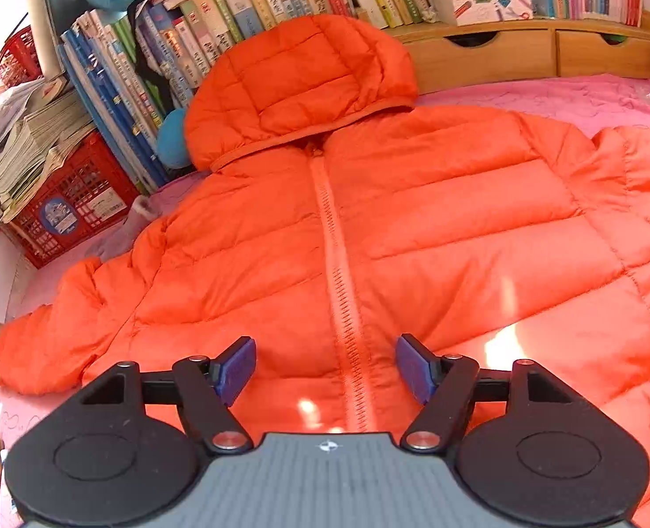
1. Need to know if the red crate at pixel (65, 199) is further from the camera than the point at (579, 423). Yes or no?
Yes
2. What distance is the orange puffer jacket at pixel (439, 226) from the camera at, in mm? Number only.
183
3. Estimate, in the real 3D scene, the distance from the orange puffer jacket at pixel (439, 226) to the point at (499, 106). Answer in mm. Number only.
231
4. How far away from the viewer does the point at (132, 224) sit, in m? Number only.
0.344
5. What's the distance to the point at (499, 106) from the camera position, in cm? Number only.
29.9
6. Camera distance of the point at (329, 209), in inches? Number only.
9.0
